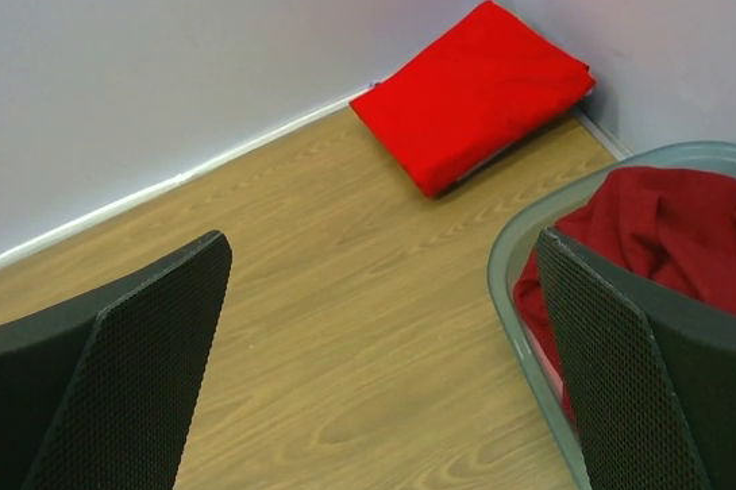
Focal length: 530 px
the red cloth seen at (492, 81) how wide
In inches, please. Answer in a sentence. The red cloth seen at (492, 81) is approximately 8.9 inches in width.
Tell me the distance from the camera to the red cloth seen at (492, 81). In inches, please. Answer in a sentence. The camera is separated from the red cloth seen at (492, 81) by 24.2 inches.
